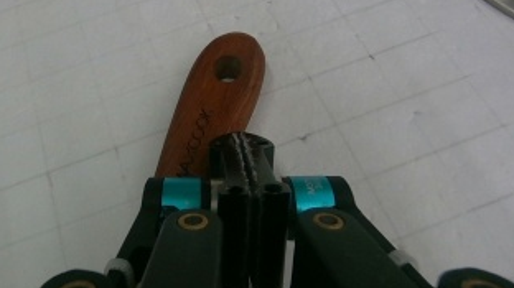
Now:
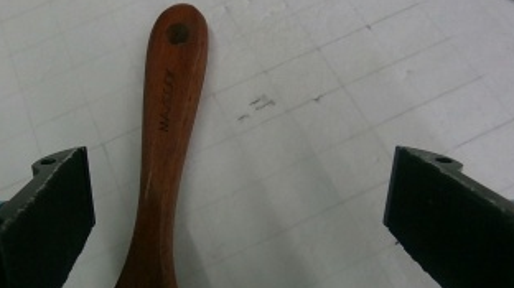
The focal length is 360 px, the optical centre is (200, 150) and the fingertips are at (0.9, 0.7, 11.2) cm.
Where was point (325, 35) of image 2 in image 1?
[319, 63]
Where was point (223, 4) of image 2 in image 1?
[206, 20]
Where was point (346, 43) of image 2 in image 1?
[344, 74]
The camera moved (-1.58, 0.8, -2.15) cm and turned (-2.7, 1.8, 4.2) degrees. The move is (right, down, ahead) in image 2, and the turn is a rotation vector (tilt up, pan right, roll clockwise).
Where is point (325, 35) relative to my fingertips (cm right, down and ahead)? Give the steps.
Same point in image 1: (319, 63)
Lens distortion: small
Corrected for the turn = (319, 63) rotated by (2.7, -1.8, -4.2) degrees = (301, 38)
Parallax in x = 301 - 325 = -24 px
Pixels from centre = 301 - 200 = 101 px
Depth = (focal length · move right - pixels from centre · move ahead) / parallax = (360 · (-1.58) - 101 · (-2.15)) / (-24) = (-568.8 - (-217.15)) / (-24) = -351.65 / (-24) = 14.7 cm
Right of the camera = (x - centre x) · depth / focal length = (325 - 200) · 14.7 / 360 = 5.1 cm
Down from the camera = (y - centre y) · depth / focal length = (35 - 150) · 14.7 / 360 = -4.7 cm
From the fingertips = (right, down, depth) - fingertips = (5.1, -4.7, 14.7) - (0.9, 0.7, 11.2) = (4.2, -5.4, 3.5) cm
Is that point where the fingertips would close? no
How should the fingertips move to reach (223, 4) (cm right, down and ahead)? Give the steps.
Same point in image 1: (206, 20)
Lens distortion: small
Corrected for the turn = (206, 20) rotated by (2.7, -1.8, -4.2) degrees = (184, 1)
Parallax in x = 184 - 223 = -39 px
Pixels from centre = 184 - 200 = -16 px
Depth = (focal length · move right - pixels from centre · move ahead) / parallax = (360 · (-1.58) - (-16) · (-2.15)) / (-39) = (-568.8 - 34.4) / (-39) = -603.2 / (-39) = 15.5 cm
Right of the camera = (x - centre x) · depth / focal length = (223 - 200) · 15.5 / 360 = 1.0 cm
Down from the camera = (y - centre y) · depth / focal length = (4 - 150) · 15.5 / 360 = -6.3 cm
From the fingertips = (right, down, depth) - fingertips = (1.0, -6.3, 15.5) - (0.9, 0.7, 11.2) = (0.1, -7.0, 4.3) cm
Is that point where the fingertips would close? no
